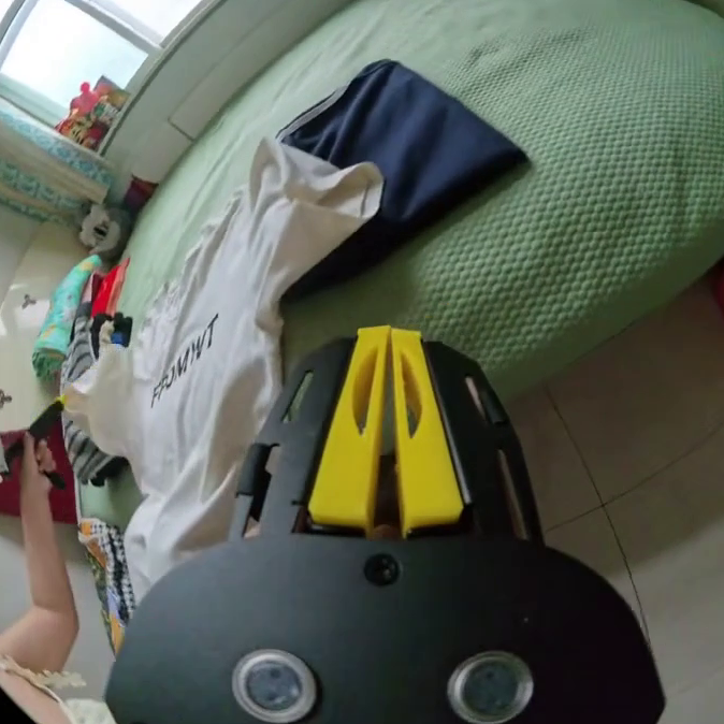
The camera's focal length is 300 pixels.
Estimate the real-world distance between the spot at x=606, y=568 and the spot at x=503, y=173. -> 72.9 cm.
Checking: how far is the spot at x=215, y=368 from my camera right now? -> 35.0 cm.
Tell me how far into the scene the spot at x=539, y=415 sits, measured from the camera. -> 56.3 cm.
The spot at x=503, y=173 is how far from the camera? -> 18.7 cm.
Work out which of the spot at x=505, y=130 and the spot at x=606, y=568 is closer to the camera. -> The spot at x=505, y=130.
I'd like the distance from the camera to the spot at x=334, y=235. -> 21.3 cm.
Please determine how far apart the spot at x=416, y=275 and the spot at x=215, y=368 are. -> 26.7 cm.
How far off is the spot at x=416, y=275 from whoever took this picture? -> 22.4 cm.
